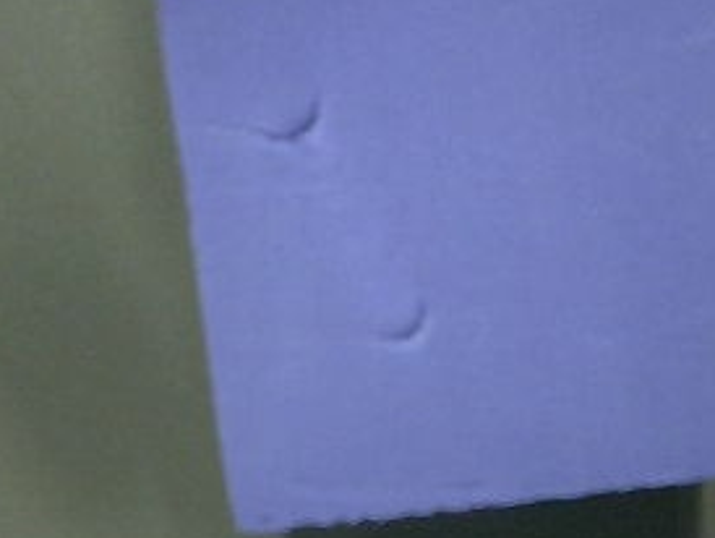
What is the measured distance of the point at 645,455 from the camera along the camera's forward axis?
0.127 m

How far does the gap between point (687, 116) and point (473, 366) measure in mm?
35

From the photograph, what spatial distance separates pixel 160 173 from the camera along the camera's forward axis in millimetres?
193

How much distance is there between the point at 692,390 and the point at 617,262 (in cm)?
1.6

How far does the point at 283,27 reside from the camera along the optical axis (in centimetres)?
12.8

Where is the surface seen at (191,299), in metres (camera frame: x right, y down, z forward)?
(-0.027, 0.005, 0.195)

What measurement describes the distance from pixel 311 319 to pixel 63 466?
0.086m

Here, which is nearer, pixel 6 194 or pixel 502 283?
pixel 502 283

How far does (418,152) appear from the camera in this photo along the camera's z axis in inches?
5.02

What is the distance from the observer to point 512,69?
126 mm

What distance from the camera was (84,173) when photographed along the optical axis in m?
0.195

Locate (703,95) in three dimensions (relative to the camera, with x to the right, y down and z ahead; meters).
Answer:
(0.036, -0.018, 0.124)

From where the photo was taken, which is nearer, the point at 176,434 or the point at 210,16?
the point at 210,16

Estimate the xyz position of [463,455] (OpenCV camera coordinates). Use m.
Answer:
(0.011, 0.020, 0.129)

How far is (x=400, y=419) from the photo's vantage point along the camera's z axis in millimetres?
130

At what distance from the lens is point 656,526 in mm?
190

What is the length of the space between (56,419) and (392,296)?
0.090m

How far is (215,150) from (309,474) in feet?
0.120

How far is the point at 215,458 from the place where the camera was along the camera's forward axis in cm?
19.7

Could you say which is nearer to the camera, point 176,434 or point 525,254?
point 525,254

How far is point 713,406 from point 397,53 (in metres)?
0.050
